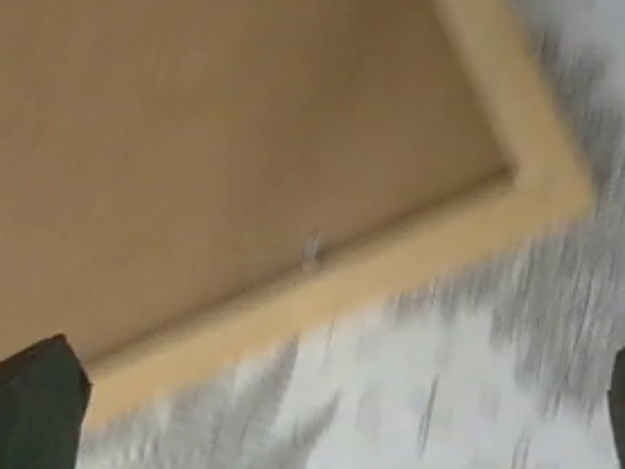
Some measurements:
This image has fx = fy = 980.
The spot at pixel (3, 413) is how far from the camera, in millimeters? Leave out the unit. 117
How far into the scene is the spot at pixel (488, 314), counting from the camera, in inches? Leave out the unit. 10.8
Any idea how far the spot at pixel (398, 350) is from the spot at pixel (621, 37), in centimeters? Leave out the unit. 10.6
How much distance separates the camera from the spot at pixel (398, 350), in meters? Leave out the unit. 0.283
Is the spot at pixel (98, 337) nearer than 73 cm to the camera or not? yes
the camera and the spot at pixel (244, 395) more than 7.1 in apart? yes
